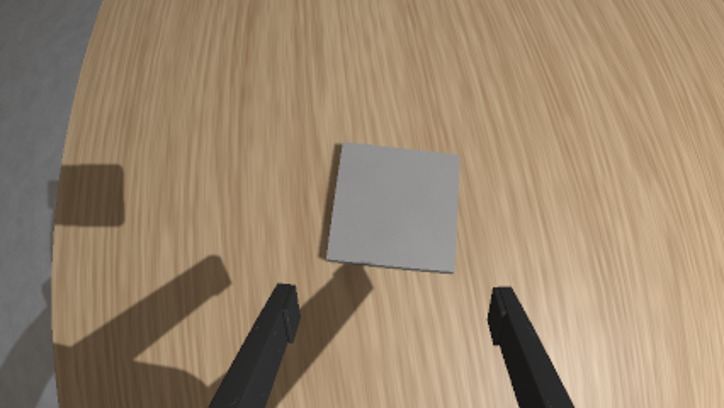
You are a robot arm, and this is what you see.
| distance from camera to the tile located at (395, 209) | 0.225 m |
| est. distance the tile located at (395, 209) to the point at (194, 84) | 0.162 m |
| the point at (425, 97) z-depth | 0.256 m |
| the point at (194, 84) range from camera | 0.261 m |
